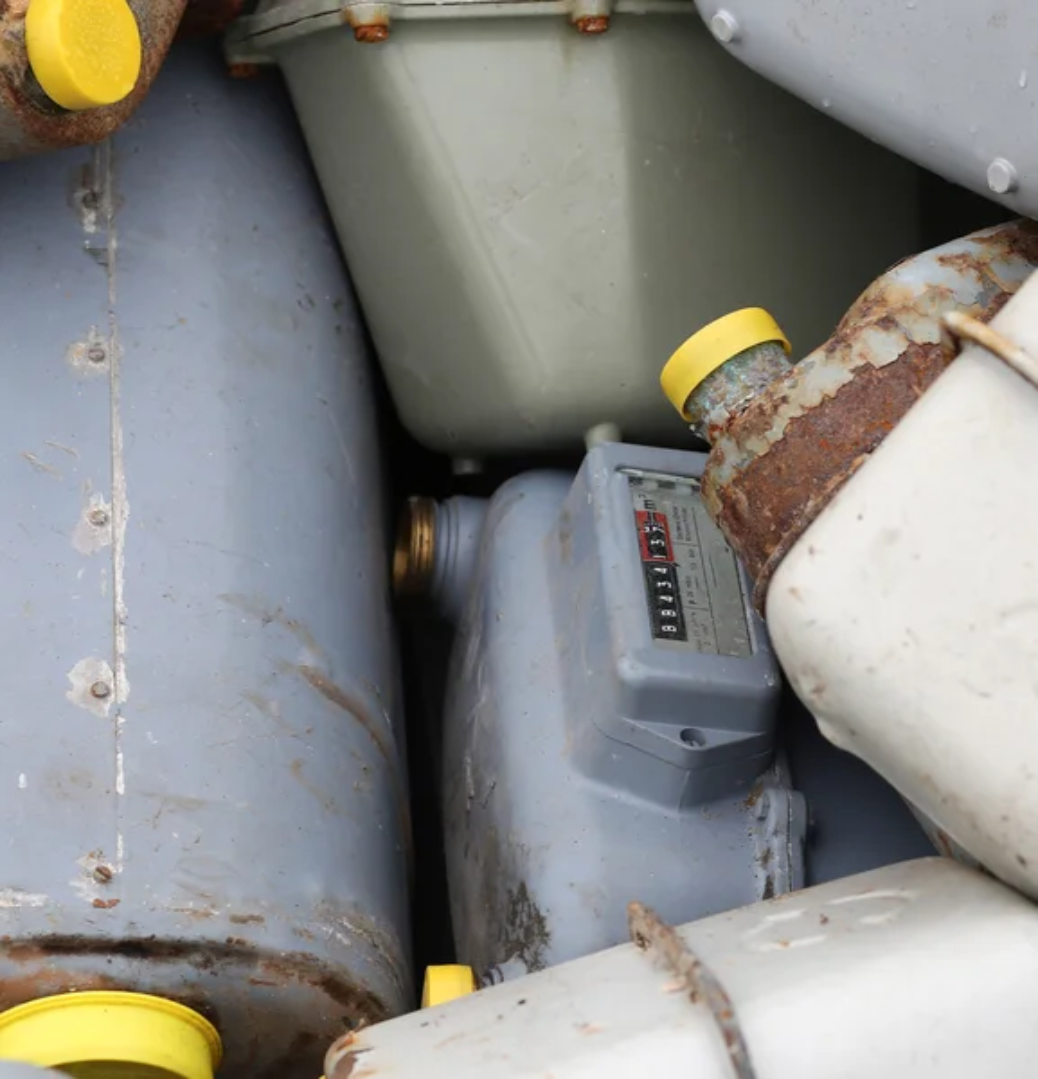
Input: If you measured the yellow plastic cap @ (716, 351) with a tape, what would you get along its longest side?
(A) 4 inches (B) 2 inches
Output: B
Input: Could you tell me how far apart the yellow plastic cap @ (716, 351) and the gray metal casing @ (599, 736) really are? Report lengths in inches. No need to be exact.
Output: 6 inches
